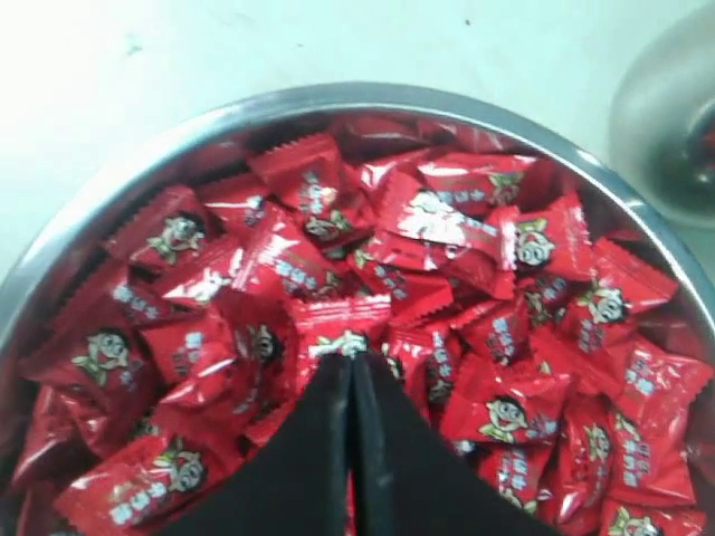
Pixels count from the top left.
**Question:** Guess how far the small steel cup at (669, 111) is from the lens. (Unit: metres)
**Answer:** 0.170 m.

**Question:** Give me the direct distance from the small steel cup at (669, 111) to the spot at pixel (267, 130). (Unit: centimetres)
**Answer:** 12.3 cm.

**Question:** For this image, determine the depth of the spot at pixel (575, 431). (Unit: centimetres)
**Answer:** 17.7 cm.

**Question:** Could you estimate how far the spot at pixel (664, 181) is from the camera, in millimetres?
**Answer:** 182 mm.

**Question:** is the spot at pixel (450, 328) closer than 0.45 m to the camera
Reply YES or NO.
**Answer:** YES.

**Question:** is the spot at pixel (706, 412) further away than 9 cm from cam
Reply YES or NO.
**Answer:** YES.

